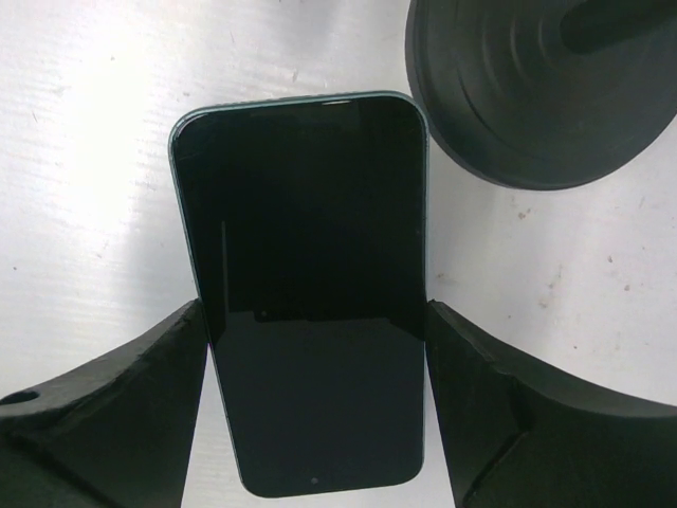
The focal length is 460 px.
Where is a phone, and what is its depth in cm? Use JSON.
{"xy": [300, 169], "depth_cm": 12.5}
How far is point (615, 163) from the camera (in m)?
0.18
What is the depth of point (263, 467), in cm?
17.2
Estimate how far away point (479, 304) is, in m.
0.20
